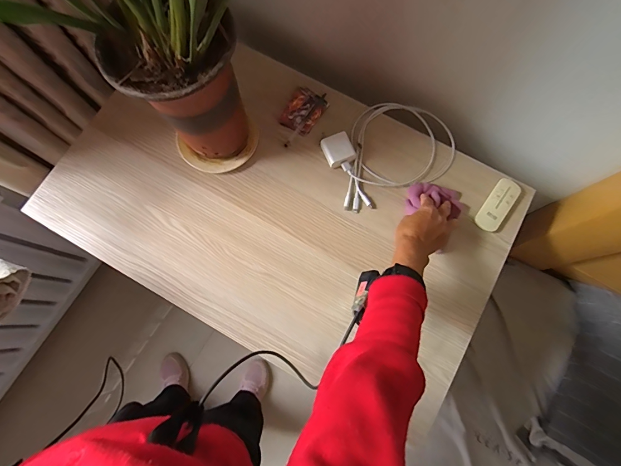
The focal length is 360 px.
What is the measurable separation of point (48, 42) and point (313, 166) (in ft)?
1.686

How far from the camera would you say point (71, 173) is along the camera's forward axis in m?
0.644

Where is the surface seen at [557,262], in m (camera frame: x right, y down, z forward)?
(0.545, 0.065, 0.792)

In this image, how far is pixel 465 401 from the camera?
0.783 m

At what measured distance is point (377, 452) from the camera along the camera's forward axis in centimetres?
24.0

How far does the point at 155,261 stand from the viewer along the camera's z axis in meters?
0.624

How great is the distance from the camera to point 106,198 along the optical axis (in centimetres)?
62.6

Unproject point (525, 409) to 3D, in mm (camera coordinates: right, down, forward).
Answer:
(474, 390, 791)

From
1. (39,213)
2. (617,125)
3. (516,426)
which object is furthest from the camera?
(516,426)

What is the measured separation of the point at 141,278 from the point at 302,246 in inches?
11.27

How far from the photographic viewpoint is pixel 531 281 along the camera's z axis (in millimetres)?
820

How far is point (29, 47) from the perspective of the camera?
2.002 feet

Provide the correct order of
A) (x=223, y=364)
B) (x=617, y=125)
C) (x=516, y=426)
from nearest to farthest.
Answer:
1. (x=617, y=125)
2. (x=516, y=426)
3. (x=223, y=364)

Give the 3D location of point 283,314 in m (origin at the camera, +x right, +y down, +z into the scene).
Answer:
(-0.046, 0.135, 0.600)

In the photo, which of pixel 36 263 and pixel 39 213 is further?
pixel 36 263

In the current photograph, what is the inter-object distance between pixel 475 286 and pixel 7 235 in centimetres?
105.6

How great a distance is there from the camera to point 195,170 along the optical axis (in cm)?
64.2

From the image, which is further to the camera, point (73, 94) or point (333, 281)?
point (73, 94)

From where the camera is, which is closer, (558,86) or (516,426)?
(558,86)

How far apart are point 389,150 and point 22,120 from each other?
676 millimetres

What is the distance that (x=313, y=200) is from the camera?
653 mm

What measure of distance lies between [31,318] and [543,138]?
56.41 inches

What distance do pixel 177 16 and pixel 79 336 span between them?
1612mm
